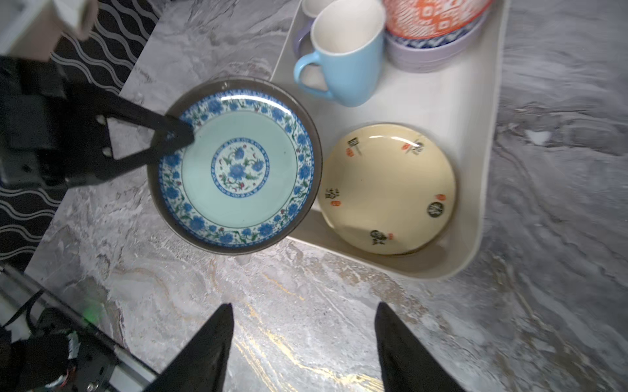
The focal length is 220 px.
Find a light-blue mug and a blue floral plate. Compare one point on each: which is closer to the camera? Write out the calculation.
Light-blue mug: pixel (347, 27), depth: about 28.3 cm
Blue floral plate: pixel (234, 189), depth: about 20.4 cm
Compare the depths: 20.4 < 28.3
Closer to the camera: blue floral plate
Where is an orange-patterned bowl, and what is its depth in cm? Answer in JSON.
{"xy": [417, 19], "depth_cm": 23.6}
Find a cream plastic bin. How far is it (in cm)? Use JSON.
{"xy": [443, 102], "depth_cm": 29.7}
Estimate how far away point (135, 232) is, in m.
0.396
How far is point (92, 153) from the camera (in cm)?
15.2
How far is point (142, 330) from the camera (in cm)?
33.3
